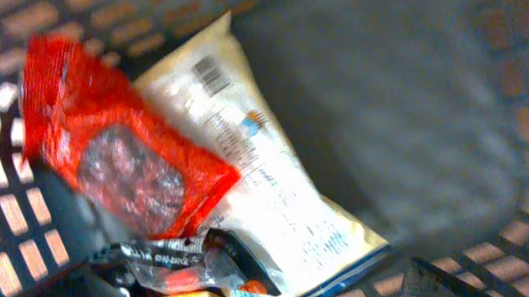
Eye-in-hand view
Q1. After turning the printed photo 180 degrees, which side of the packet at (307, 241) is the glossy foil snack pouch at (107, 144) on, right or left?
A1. Right

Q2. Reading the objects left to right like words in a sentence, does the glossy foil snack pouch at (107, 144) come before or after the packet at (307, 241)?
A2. Before

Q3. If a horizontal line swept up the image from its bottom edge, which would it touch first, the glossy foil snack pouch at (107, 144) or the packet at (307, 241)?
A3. The packet

